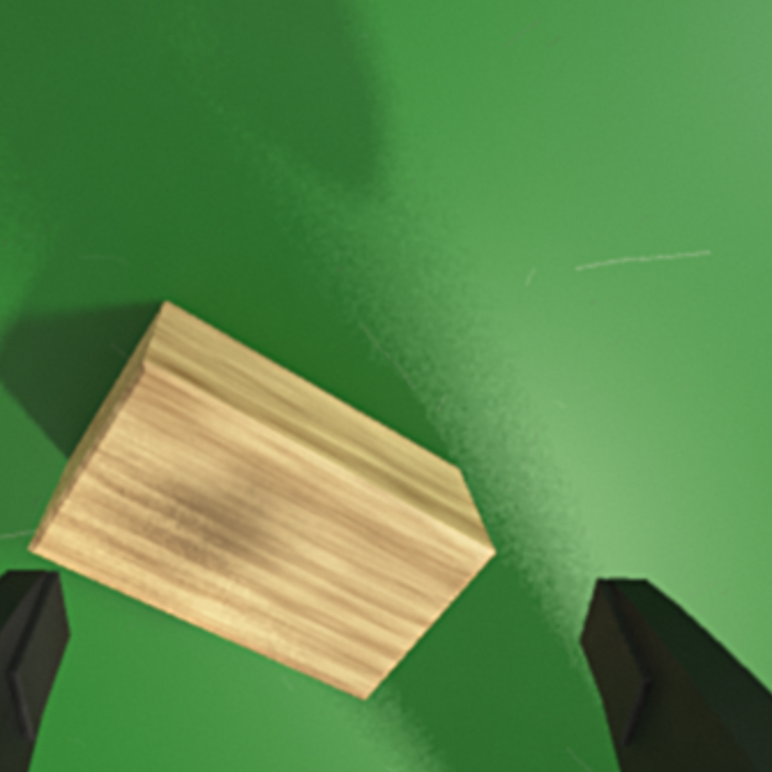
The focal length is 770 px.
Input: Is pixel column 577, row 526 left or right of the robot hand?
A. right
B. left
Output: A
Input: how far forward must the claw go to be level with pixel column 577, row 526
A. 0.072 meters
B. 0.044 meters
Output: A
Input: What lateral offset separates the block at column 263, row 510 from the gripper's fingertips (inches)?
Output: 0.5 inches left
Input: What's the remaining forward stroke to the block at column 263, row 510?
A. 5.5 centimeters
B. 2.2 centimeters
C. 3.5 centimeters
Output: C
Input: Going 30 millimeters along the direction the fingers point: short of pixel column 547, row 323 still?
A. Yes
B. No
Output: A
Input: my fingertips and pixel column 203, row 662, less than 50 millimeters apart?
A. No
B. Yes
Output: A
